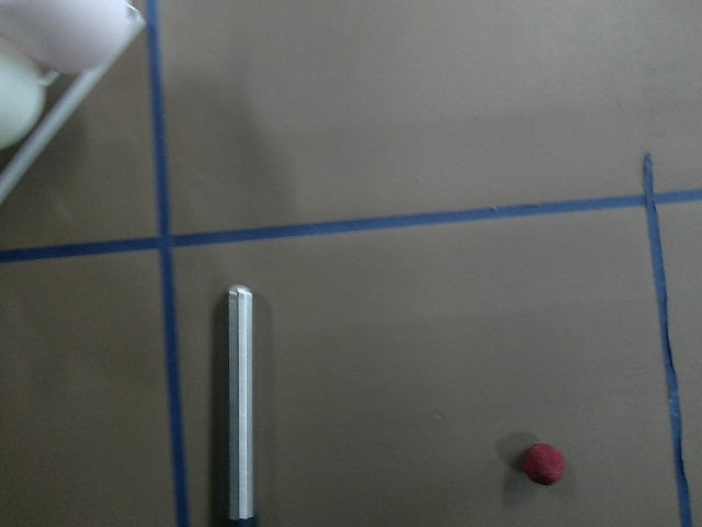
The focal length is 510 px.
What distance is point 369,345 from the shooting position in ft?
1.33

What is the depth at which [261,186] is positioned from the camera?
1.344 feet

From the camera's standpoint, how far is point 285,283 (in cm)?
40.6

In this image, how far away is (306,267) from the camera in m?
0.41

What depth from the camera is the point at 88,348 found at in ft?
1.30

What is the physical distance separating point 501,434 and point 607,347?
0.11 meters

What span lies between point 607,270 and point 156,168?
14.73 inches

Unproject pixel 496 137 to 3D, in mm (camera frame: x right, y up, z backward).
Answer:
(119, 106, -419)

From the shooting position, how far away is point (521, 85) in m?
0.42

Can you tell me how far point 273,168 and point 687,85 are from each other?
35.4 centimetres

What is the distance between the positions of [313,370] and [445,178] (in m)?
0.19

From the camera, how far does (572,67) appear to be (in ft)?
1.39

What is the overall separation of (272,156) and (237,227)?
6.4 centimetres

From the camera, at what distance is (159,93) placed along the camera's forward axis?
0.41 metres

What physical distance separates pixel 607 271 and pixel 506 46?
20.4 cm

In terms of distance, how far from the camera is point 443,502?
0.40m

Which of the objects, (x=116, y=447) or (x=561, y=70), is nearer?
(x=116, y=447)

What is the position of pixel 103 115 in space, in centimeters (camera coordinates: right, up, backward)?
(-19.8, 12.0, -40.7)

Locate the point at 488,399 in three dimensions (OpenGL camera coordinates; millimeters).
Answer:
(110, -106, -409)

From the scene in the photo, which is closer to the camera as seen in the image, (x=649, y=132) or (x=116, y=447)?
(x=116, y=447)
